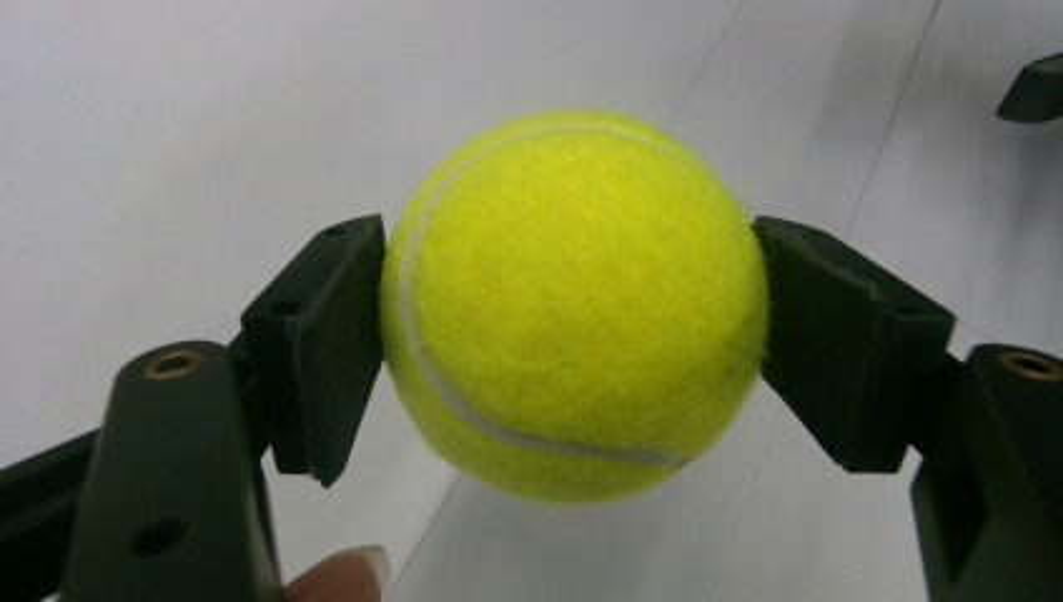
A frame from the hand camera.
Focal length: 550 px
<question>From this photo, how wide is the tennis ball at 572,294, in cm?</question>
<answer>I'd say 6.6 cm.</answer>
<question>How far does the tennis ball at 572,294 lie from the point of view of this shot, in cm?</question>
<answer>I'd say 8.2 cm.</answer>
